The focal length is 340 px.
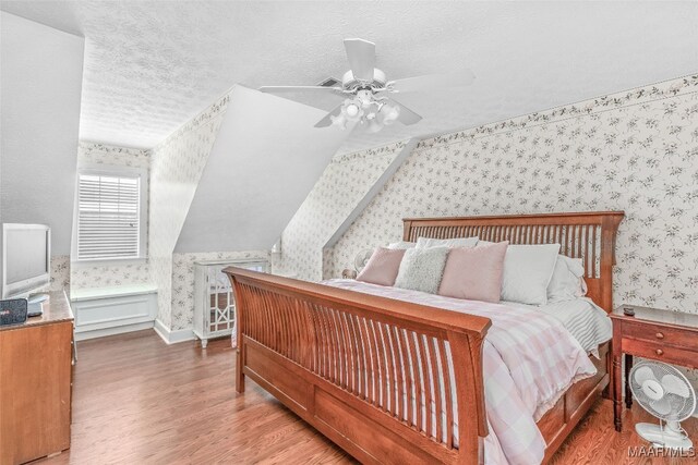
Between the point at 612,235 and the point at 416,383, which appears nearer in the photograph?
the point at 416,383

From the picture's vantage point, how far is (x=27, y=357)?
6.29ft

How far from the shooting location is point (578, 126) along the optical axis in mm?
2891

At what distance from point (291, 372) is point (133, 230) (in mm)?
3604

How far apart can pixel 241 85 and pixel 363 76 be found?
1.24 metres

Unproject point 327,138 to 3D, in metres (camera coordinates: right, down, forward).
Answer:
(-0.23, -1.01, 3.68)

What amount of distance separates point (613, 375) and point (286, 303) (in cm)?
218

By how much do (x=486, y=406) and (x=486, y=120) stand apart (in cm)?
282

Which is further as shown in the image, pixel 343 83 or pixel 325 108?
pixel 325 108

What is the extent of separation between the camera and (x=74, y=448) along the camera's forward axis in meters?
2.02

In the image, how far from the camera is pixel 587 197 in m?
2.84

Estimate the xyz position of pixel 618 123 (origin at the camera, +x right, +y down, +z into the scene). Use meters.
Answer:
(2.12, -0.86, 2.68)

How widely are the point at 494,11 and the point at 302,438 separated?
262 cm

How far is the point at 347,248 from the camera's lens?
492cm

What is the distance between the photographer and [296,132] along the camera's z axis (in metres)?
3.40

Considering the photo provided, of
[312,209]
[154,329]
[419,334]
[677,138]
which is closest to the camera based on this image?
[419,334]

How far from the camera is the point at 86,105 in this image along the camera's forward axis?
2.99 meters

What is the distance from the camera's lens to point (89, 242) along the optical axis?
4254 mm

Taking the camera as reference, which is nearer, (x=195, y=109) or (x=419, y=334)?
(x=419, y=334)

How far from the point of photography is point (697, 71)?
2.32 metres

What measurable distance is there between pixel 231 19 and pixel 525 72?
1955mm

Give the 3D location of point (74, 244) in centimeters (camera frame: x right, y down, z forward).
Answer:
(-332, 15, 414)

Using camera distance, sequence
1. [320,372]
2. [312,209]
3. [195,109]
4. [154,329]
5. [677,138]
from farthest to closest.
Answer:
[312,209]
[154,329]
[195,109]
[677,138]
[320,372]
